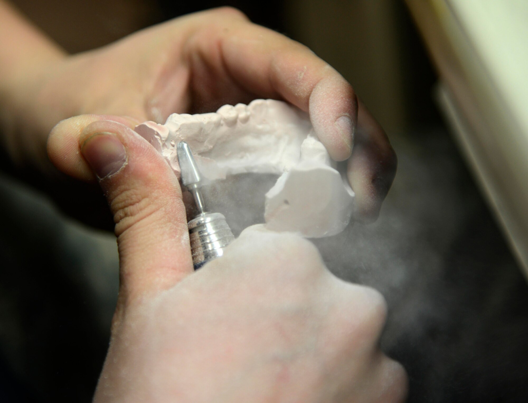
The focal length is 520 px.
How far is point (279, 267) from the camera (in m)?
0.14
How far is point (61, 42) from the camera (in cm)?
23.9
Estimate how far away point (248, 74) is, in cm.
18.8
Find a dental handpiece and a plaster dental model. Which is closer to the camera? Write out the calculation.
Dental handpiece: pixel (204, 221), depth ≈ 14.4 cm
Plaster dental model: pixel (264, 153), depth ≈ 17.0 cm
Depths: 14.4 < 17.0
Answer: dental handpiece
